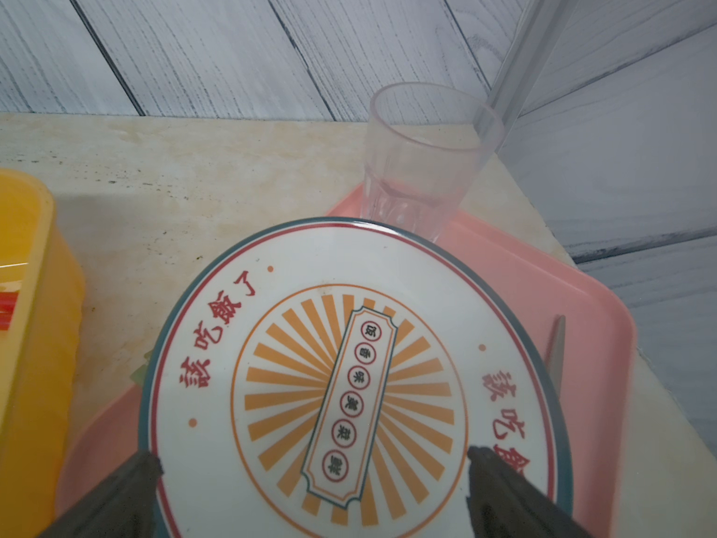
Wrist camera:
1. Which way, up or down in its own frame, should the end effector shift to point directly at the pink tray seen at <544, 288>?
Go down.
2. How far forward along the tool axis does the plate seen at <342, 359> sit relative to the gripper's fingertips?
76 millimeters from the fingertips.
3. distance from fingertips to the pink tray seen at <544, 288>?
I estimate 229 millimeters.
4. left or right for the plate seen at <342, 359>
Right for the plate seen at <342, 359>.
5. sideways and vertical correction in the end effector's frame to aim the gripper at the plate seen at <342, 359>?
You'd move 14 millimeters right and 31 millimeters down.
